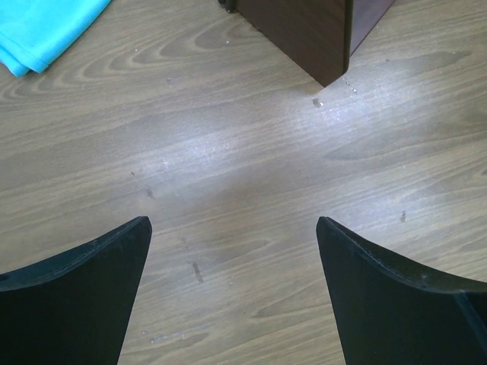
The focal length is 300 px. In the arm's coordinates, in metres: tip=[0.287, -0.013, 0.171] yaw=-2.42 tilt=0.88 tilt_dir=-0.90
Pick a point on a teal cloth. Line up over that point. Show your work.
Teal cloth: pixel (38, 28)
Spot straight below the gripper: (229, 205)
Offset right in the image ~ -0.176 m
Offset up in the image ~ 0.165 m
Image right, in the arm's axes = (cos(yaw), sin(yaw)) = (cos(-2.42), sin(-2.42)) = (-0.751, -0.661)
Image up, in the arm's axes = (-sin(yaw), cos(yaw)) = (0.661, -0.751)
Move = offset right * image right + offset up * image up = -0.176 * (-0.751, -0.661) + 0.165 * (0.661, -0.751) = (0.241, -0.008) m
Goal = tip + move = (0.287, -0.013) + (0.241, -0.008) = (0.528, -0.021) m
Length of the move = sqrt(0.241**2 + (-0.008)**2) = 0.241 m
Lined up before moving (within 0.02 m)? 0.241 >= 0.02, so no
